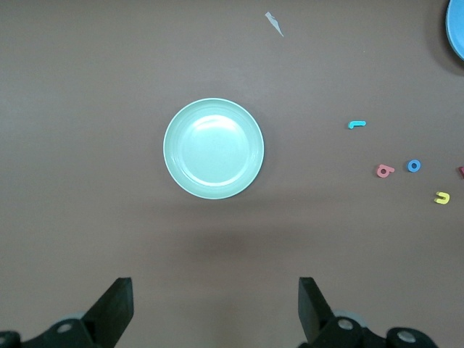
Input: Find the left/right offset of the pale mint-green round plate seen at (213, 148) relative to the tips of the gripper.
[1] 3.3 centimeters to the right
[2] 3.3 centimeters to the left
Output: 2
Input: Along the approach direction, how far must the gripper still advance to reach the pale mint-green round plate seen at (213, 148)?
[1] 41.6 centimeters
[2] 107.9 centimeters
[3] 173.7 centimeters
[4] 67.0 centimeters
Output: 1
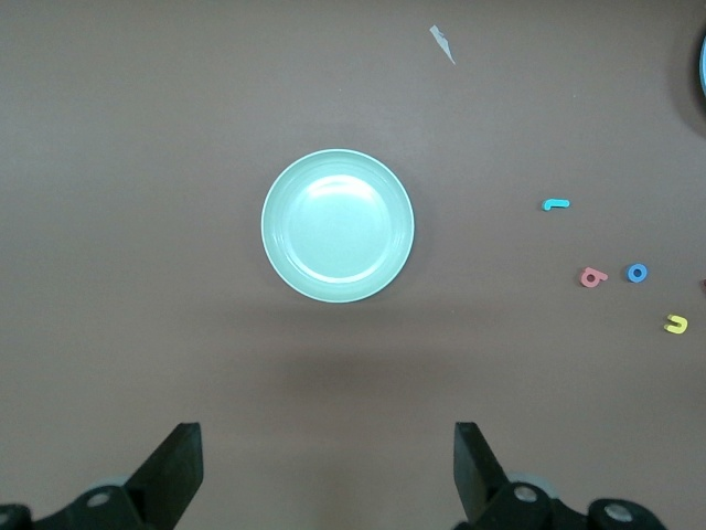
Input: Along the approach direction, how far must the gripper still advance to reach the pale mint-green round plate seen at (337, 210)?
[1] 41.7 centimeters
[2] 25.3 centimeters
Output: 1
